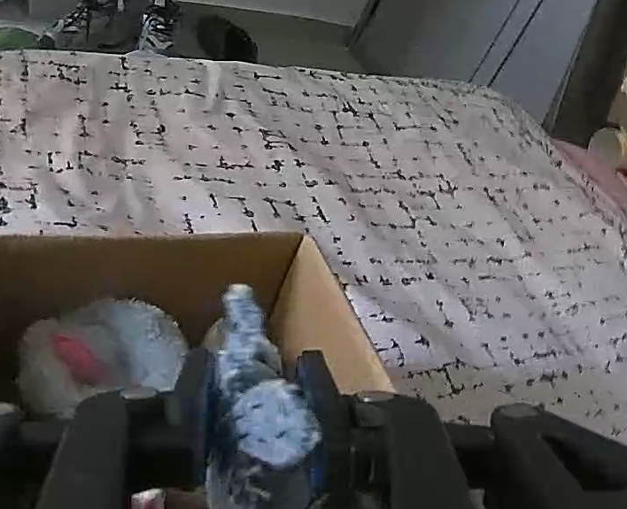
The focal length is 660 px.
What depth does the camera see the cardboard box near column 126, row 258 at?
It's roughly 277 mm from the lens.
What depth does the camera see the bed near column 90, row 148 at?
It's roughly 452 mm from the lens.
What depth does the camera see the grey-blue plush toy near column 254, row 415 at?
It's roughly 116 mm from the lens.
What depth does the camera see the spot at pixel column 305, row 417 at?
It's roughly 116 mm from the lens.
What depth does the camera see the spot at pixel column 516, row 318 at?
It's roughly 513 mm from the lens.
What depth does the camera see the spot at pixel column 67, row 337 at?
It's roughly 262 mm from the lens.
